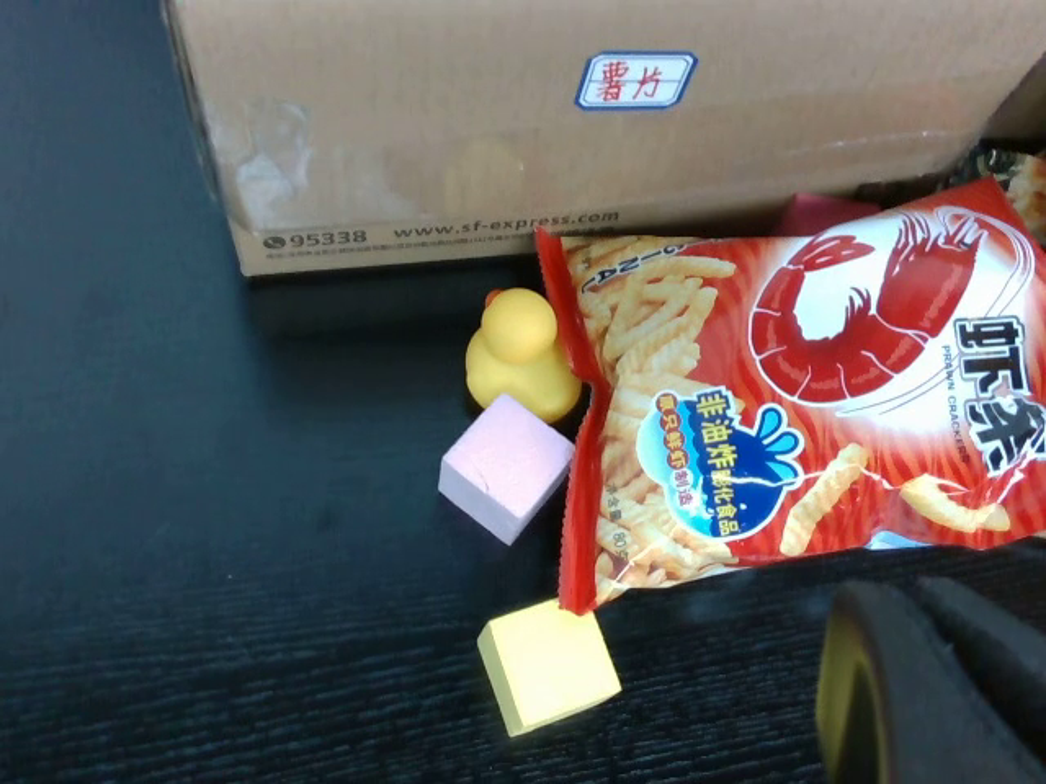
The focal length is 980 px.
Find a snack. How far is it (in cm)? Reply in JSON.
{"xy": [808, 396], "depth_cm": 33.4}
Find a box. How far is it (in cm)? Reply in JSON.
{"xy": [379, 131], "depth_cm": 34.2}
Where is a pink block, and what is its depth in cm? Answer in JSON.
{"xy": [502, 469], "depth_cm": 36.3}
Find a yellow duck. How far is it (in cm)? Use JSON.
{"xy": [514, 355], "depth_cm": 38.8}
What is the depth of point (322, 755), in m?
0.345
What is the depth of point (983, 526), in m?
0.336
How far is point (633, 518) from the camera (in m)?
0.333
